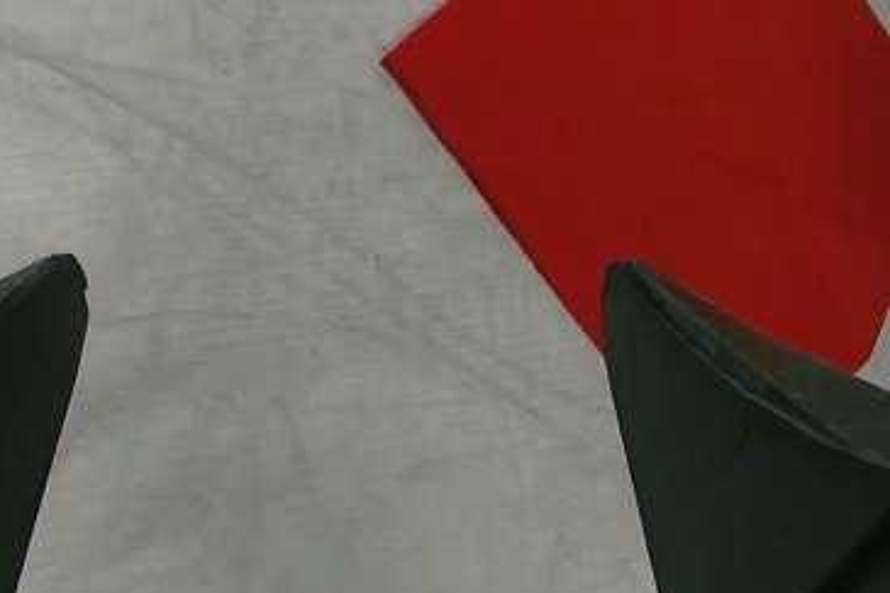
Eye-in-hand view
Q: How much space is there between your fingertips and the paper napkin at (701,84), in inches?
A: 9.5 in.
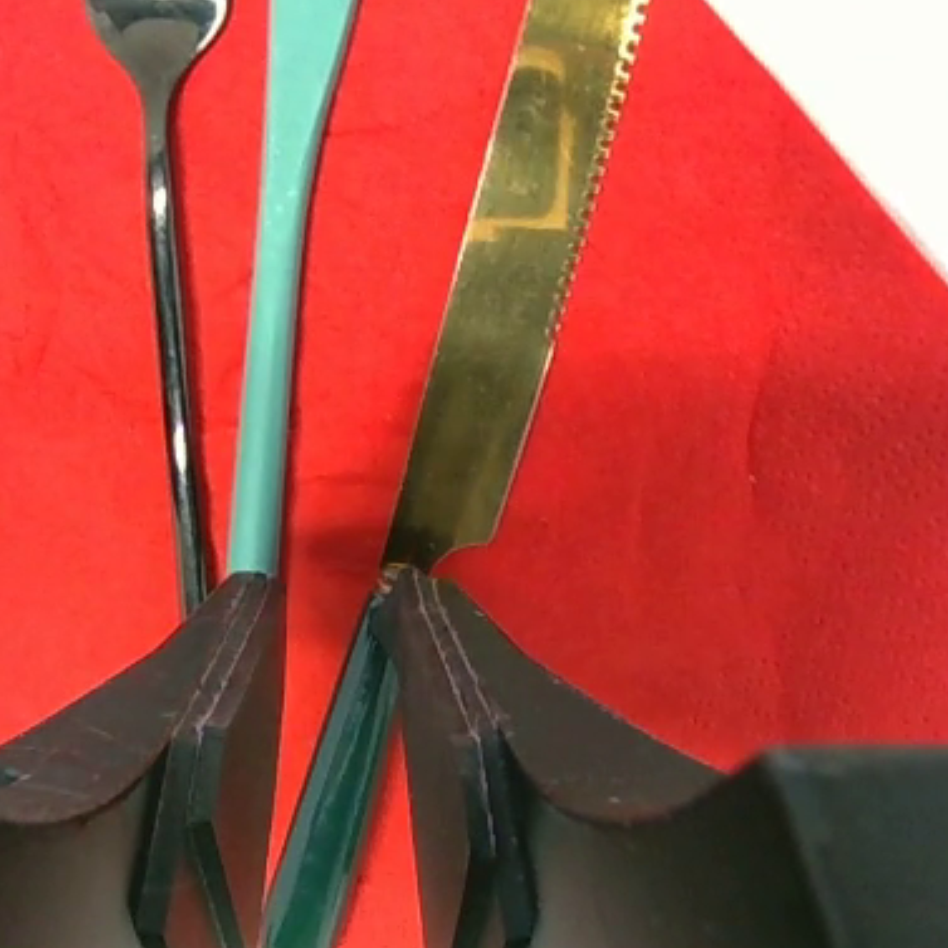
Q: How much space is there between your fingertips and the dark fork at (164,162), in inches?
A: 2.7 in.
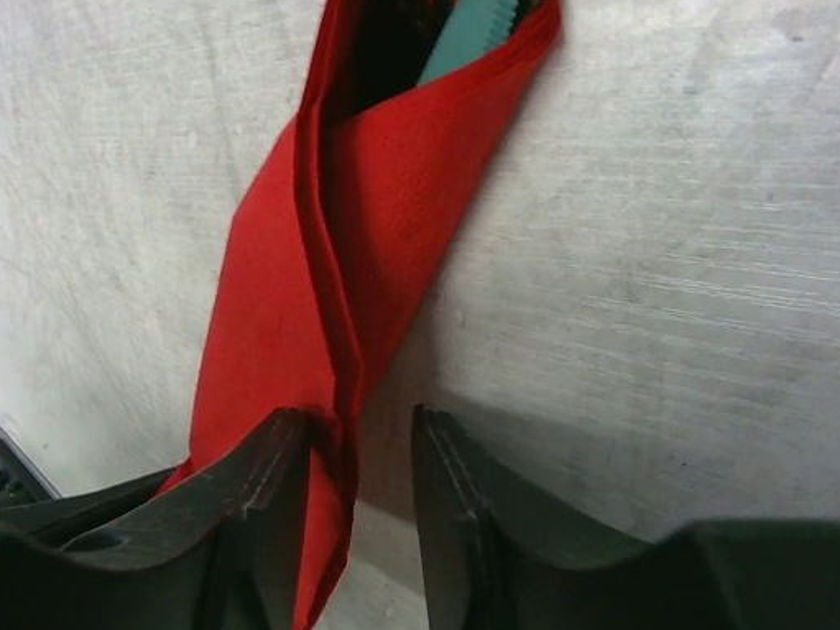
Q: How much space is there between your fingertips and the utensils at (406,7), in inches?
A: 3.4 in.
